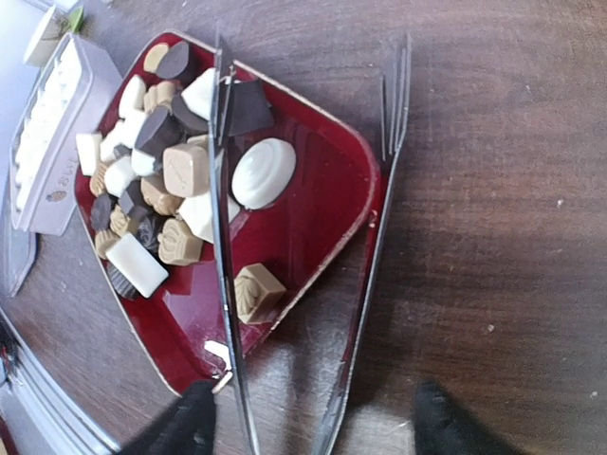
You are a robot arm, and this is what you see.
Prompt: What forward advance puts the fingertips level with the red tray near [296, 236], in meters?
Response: 0.079 m or so.

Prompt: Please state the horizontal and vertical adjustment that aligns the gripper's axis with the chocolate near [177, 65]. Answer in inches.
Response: Go 3.7 in to the left and 4.4 in up.

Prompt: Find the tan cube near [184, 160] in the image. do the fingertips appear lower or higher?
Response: The fingertips are lower in the image.

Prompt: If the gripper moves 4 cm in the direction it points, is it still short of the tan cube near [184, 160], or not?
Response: Yep.

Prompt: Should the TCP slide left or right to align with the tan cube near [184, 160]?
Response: Should be left.

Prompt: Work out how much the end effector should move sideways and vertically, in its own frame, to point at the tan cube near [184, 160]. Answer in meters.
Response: In the tool frame, pointing the fingers straight at the tan cube near [184, 160] calls for a shift of 0.063 m to the left and 0.056 m up.

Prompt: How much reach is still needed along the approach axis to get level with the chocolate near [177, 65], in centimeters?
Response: Approx. 16.0 cm.

